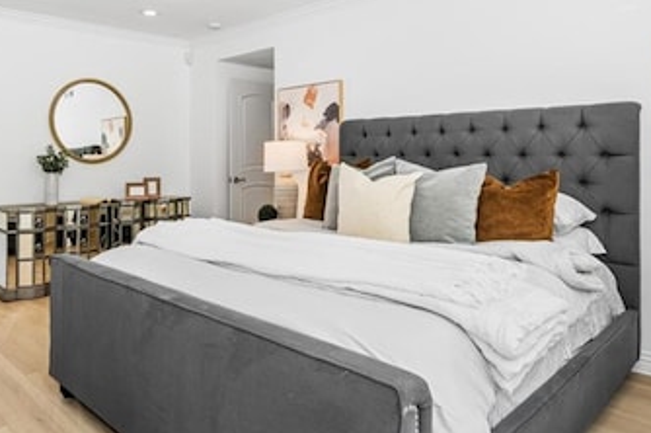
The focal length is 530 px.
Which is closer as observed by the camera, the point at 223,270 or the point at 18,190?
the point at 223,270

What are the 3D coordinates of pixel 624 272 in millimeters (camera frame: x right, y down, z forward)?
(1464, 256, 2868)

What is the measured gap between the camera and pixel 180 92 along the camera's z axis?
5.42m

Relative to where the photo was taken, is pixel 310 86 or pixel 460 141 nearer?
pixel 460 141

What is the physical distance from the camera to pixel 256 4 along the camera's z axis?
415cm

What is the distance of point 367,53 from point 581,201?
70.7 inches

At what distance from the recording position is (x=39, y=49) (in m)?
4.27

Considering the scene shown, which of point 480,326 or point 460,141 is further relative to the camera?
point 460,141

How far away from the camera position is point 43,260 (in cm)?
414

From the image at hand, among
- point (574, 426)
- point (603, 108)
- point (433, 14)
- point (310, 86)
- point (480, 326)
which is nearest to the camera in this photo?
point (480, 326)

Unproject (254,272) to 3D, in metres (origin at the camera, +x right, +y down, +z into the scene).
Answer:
(-0.29, 0.21, 2.06)

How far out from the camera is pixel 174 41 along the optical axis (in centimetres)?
524

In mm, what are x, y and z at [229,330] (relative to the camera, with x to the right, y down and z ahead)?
(-290, 326, 1563)

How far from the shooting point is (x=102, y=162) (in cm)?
483

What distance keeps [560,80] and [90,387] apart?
285 cm

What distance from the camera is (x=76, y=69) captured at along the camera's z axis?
4.54m

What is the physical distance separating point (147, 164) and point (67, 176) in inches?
32.5

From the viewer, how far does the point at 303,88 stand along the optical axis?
4.35 m

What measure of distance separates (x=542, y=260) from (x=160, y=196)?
387cm

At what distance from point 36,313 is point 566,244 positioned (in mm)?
3432

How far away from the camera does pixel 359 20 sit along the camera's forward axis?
393 centimetres

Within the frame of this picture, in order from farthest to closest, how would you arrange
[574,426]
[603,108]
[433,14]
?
[433,14] → [603,108] → [574,426]

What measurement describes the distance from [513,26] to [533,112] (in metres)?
0.55
